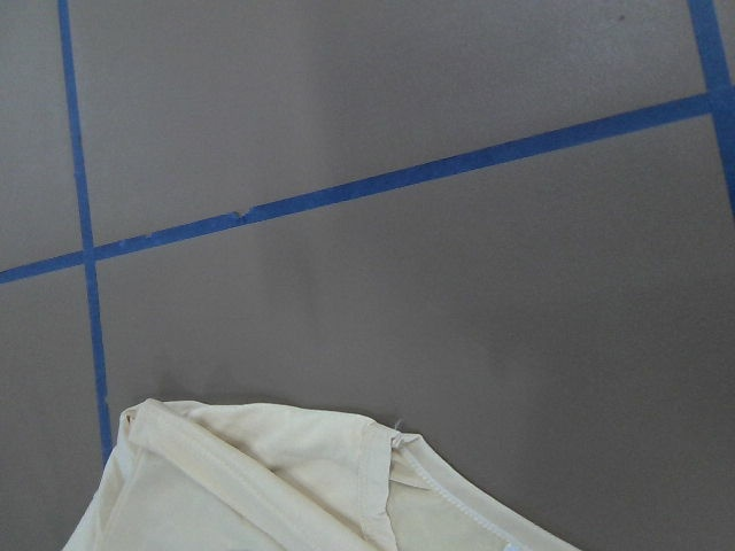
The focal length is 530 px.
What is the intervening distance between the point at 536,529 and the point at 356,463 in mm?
99

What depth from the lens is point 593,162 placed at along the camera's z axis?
26.2 centimetres

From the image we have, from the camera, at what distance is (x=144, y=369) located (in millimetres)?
352

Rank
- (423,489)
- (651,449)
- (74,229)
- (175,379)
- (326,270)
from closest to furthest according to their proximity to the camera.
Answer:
(651,449)
(423,489)
(326,270)
(175,379)
(74,229)

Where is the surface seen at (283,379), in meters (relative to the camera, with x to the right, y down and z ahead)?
(-0.051, 0.063, 0.317)

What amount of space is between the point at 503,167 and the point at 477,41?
0.231ft

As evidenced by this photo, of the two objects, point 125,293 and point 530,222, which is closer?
point 530,222

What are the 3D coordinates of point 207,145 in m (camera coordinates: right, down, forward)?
(-0.104, -0.083, 0.341)

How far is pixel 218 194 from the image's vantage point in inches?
13.22

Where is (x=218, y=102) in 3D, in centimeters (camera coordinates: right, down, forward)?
(-9.6, -10.9, 33.9)

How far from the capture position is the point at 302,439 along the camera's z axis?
0.31 meters

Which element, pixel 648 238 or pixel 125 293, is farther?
pixel 125 293

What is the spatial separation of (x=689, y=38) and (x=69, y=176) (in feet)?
1.30

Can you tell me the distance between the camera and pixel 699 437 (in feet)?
0.79

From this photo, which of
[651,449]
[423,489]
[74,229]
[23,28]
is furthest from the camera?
[23,28]

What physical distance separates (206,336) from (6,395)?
18.7cm

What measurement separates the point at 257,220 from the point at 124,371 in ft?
0.47

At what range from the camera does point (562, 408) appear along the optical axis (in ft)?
0.86

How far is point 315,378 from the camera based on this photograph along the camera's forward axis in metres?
0.31

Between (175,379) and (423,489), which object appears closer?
(423,489)

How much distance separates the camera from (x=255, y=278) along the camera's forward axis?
1.064 feet

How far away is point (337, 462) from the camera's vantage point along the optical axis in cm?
30.3

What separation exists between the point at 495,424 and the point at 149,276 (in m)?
0.24
